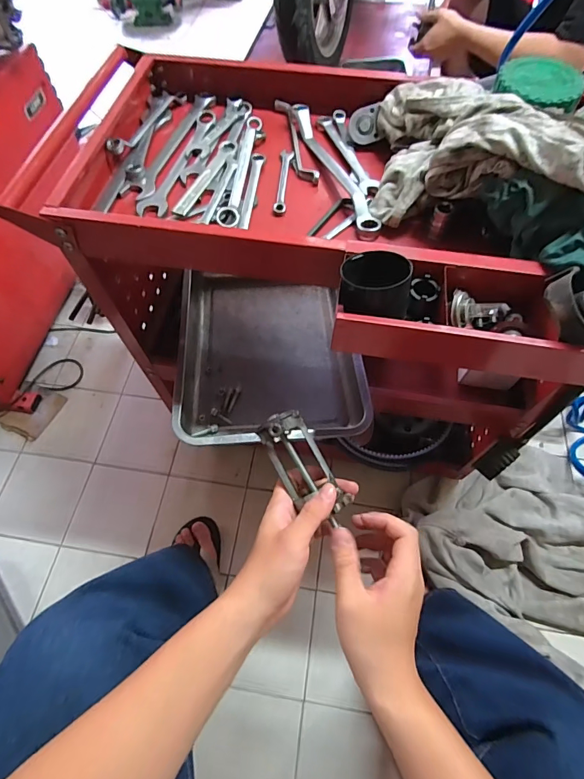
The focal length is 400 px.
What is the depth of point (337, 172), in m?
0.516
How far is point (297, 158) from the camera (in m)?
0.555
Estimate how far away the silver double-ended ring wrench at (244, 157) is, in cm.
52.5
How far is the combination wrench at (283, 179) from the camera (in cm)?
53.6
